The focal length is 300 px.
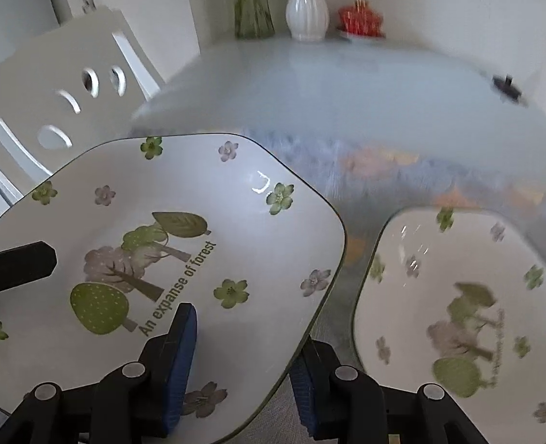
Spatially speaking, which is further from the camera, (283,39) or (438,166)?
(283,39)

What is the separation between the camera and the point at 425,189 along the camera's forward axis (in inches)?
10.18

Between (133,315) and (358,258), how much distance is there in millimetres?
157

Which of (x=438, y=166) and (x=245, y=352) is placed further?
(x=438, y=166)

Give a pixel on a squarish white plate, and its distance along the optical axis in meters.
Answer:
[154,263], 0.142 meters

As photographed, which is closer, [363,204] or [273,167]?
[273,167]

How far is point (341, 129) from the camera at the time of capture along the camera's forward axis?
32.4cm

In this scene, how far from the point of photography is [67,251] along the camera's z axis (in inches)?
5.54

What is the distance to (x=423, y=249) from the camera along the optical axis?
7.81 inches

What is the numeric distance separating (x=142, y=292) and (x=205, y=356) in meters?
0.049

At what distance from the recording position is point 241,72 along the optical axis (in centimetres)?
44.6

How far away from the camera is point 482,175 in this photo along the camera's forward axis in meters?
0.277

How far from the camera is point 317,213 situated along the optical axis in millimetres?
139

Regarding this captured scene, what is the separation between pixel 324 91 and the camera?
0.389 metres

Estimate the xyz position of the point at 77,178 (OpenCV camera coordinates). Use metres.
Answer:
(-0.125, -0.031, 0.162)

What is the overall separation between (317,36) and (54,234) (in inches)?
24.45

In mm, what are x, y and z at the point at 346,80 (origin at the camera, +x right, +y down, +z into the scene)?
(120, -220, 419)

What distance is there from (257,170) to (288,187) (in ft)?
0.076
